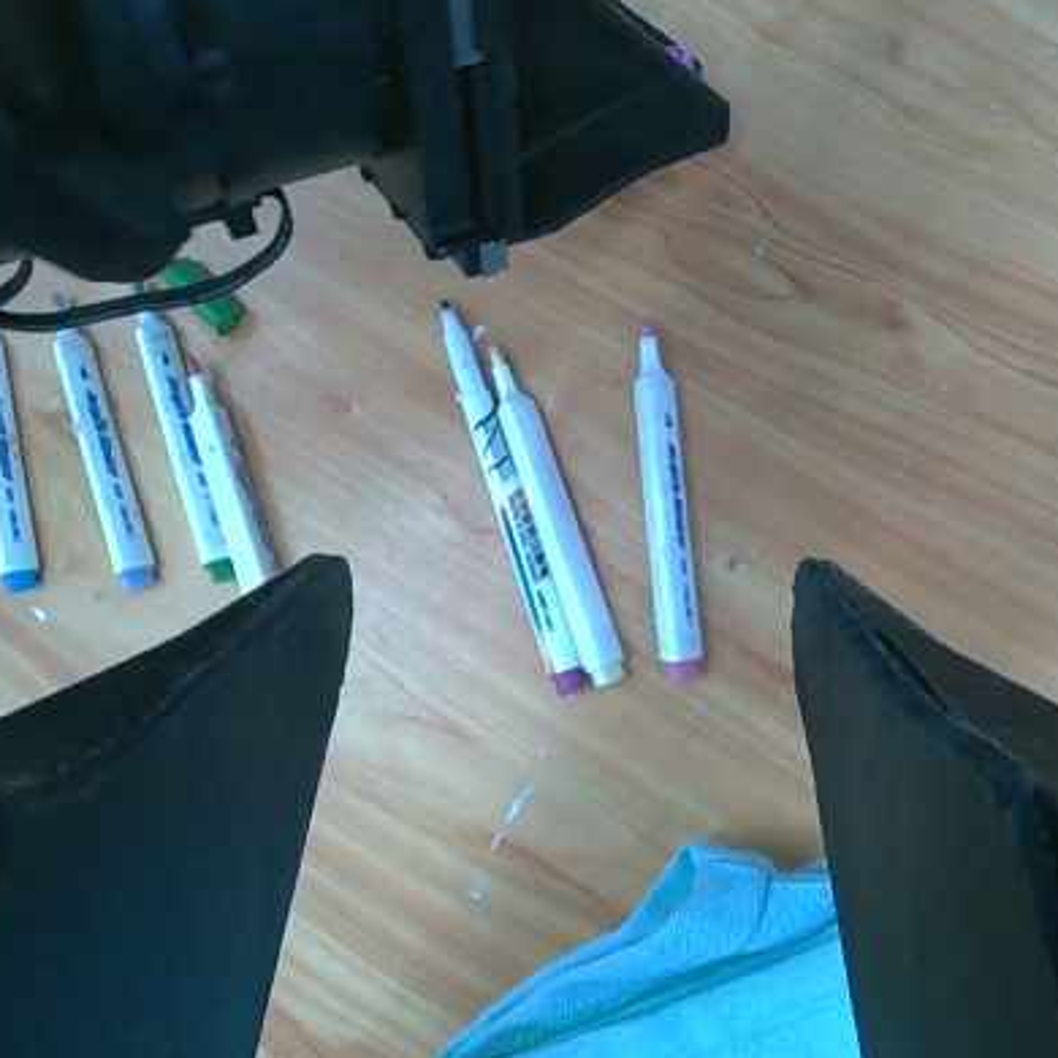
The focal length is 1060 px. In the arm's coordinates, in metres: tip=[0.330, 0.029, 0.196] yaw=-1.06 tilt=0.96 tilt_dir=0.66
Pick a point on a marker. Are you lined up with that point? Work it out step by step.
Marker: pixel (522, 421)
Where the gripper would land, going straight down: (715, 557)
Gap right in the image: about -0.060 m
Gap up in the image: about 0.043 m
Image right, in the arm's axes = (cos(yaw), sin(yaw)) = (cos(-1.06), sin(-1.06)) = (0.489, -0.872)
Image up, in the arm's axes = (-sin(yaw), cos(yaw)) = (0.872, 0.489)
Move = gap right * image right + gap up * image up = -0.060 * (0.489, -0.872) + 0.043 * (0.872, 0.489) = (0.008, 0.073) m
Target = tip + move = (0.330, 0.029) + (0.008, 0.073) = (0.338, 0.102) m
Length of the move = sqrt(0.008^2 + 0.073^2) = 0.073 m
Lined up (within 0.02 m)? 0.073 >= 0.02, so no
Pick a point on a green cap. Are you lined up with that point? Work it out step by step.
Green cap: pixel (221, 318)
Where the gripper would land, going straight down: (715, 557)
Gap right in the image: about -0.169 m
Gap up in the image: about 0.080 m
Image right, in the arm's axes = (cos(yaw), sin(yaw)) = (cos(-1.06), sin(-1.06)) = (0.489, -0.872)
Image up, in the arm's axes = (-sin(yaw), cos(yaw)) = (0.872, 0.489)
Move = gap right * image right + gap up * image up = -0.169 * (0.489, -0.872) + 0.080 * (0.872, 0.489) = (-0.013, 0.186) m
Target = tip + move = (0.330, 0.029) + (-0.013, 0.186) = (0.317, 0.215) m
Length of the move = sqrt((-0.013)^2 + 0.186^2) = 0.186 m
Lined up (within 0.02 m)? 0.186 >= 0.02, so no
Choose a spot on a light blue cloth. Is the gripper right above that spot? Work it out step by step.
Light blue cloth: pixel (714, 999)
Where the gripper would land, going straight down: (715, 557)
Gap right in the image: about 0.002 m
Gap up in the image: about -0.123 m
Image right, in the arm's axes = (cos(yaw), sin(yaw)) = (cos(-1.06), sin(-1.06)) = (0.489, -0.872)
Image up, in the arm's axes = (-sin(yaw), cos(yaw)) = (0.872, 0.489)
Move = gap right * image right + gap up * image up = 0.002 * (0.489, -0.872) + (-0.123) * (0.872, 0.489) = (-0.106, -0.062) m
Target = tip + move = (0.330, 0.029) + (-0.106, -0.062) = (0.224, -0.033) m
Length of the move = sqrt((-0.106)^2 + (-0.062)^2) = 0.123 m
Lined up (within 0.02 m)? 0.123 >= 0.02, so no
